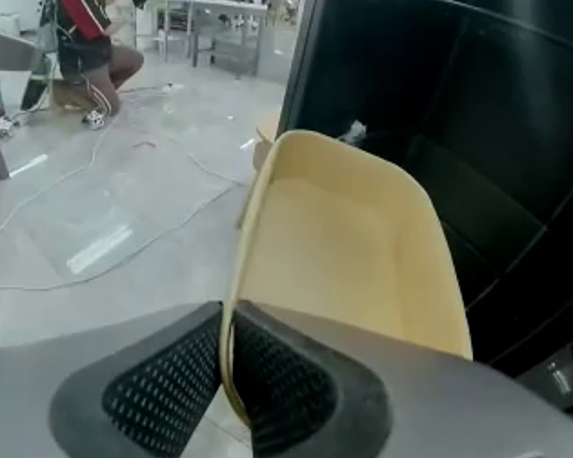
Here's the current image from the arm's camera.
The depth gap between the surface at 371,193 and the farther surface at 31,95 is 1.13 metres.
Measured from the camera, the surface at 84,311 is 0.72 metres away.
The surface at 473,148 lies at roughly 0.41 metres from the camera.
